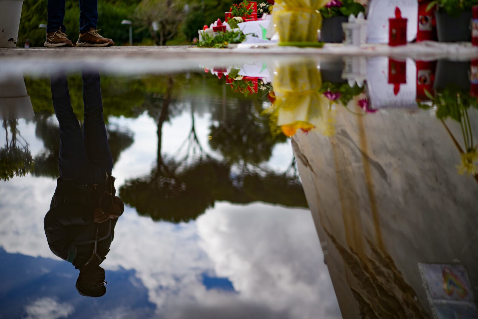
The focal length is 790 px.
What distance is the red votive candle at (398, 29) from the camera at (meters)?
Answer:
4.65
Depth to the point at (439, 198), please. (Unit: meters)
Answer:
1.51
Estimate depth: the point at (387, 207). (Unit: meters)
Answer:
1.51
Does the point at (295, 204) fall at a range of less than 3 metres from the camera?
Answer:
yes
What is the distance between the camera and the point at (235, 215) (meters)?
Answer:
1.45
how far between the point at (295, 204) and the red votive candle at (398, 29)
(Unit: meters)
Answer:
3.36
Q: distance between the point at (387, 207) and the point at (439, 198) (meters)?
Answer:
0.10
